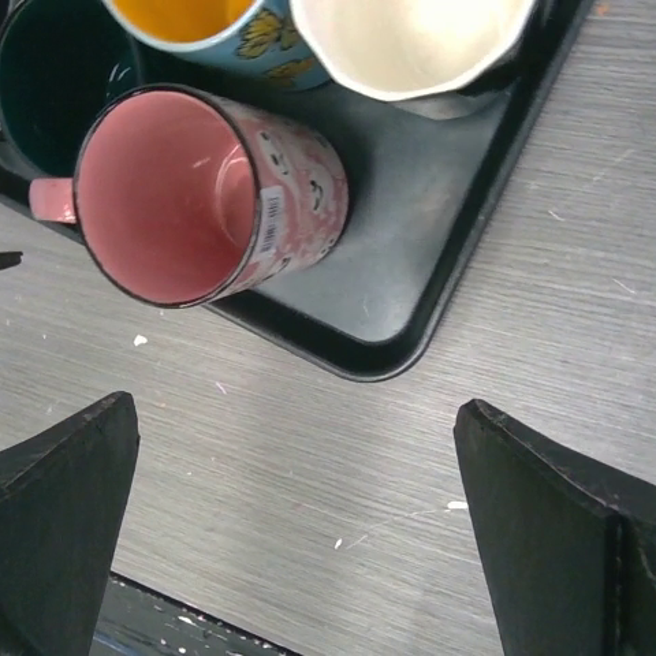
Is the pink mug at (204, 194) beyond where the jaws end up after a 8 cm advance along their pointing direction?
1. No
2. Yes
2. Yes
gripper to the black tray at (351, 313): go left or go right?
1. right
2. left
1. right
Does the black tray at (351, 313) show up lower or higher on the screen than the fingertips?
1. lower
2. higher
2. higher
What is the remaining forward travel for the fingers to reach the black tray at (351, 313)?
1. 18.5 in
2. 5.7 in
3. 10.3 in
2. 5.7 in
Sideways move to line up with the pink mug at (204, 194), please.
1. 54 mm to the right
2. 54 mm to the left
2. 54 mm to the left
